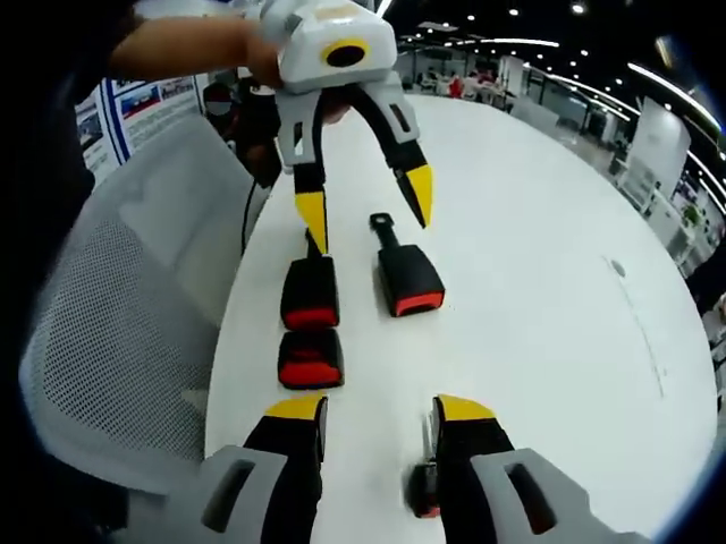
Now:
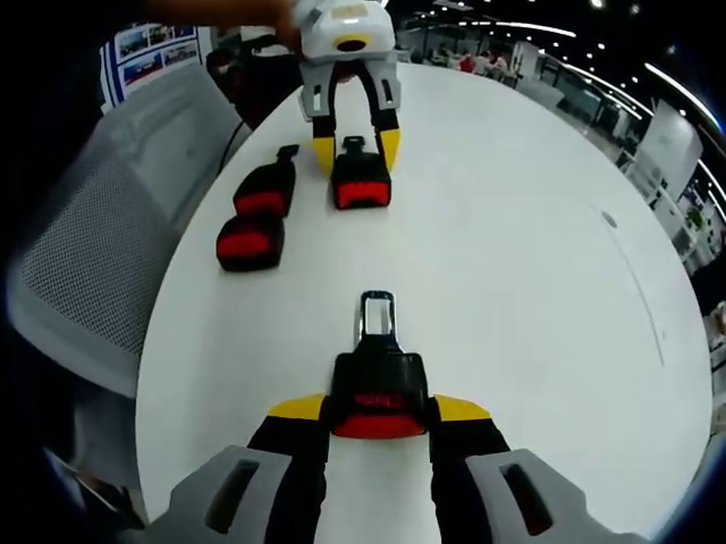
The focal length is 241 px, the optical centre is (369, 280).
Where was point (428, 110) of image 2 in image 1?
[444, 160]
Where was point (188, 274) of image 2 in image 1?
[241, 387]
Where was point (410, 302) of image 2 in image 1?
hidden
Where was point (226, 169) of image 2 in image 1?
[249, 247]
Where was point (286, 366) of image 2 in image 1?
[371, 474]
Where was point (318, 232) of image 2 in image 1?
[375, 342]
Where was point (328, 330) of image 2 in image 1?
[404, 440]
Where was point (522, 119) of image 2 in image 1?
[528, 153]
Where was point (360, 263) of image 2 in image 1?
[422, 374]
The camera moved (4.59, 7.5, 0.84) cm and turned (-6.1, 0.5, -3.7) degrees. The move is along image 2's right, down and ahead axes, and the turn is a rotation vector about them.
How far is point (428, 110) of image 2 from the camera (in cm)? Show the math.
Same point in image 1: (444, 160)
Lens distortion: too large to triangulate
Depth ≈ 41.4 cm
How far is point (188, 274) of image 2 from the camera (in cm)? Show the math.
Same point in image 1: (241, 387)
Lens distortion: too large to triangulate
Depth ≈ 17.9 cm
